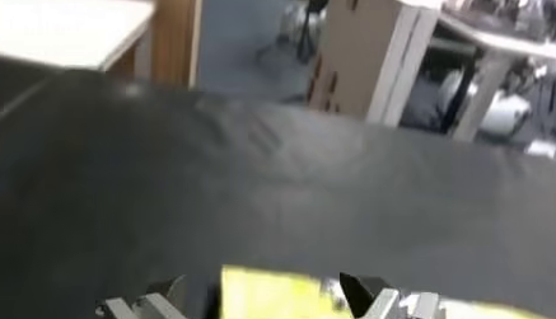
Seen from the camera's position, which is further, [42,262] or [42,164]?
[42,164]

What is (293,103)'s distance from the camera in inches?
110.00

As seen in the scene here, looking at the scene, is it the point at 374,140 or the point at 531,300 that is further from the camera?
the point at 374,140

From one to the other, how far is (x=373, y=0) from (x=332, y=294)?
3.978 ft

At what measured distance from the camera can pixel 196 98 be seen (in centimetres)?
58.6

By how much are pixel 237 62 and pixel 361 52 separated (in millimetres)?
1993

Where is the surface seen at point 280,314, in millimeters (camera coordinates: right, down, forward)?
(2, 105, 278)

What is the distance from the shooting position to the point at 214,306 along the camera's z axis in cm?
29.9

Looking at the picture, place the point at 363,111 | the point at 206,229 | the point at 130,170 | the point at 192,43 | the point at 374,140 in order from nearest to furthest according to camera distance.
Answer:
the point at 206,229 → the point at 130,170 → the point at 374,140 → the point at 192,43 → the point at 363,111

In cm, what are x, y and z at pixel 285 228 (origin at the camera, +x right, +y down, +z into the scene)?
(0.7, 6.5, 39.4)

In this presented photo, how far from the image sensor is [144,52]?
3.703 ft

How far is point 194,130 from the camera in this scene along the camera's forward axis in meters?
0.511

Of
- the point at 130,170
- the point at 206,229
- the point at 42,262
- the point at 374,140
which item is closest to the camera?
the point at 42,262

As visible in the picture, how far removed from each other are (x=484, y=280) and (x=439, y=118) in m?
2.723

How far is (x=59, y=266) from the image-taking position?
296mm

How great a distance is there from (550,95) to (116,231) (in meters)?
4.477

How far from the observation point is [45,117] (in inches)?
18.29

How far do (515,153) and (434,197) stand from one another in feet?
0.813

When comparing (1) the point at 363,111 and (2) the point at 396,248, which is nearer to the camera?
(2) the point at 396,248

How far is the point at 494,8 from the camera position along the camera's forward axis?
2.576 meters

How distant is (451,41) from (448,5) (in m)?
2.130

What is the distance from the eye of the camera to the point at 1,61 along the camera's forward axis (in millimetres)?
564

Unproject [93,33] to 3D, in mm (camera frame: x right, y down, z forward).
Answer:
(-341, -232, 761)
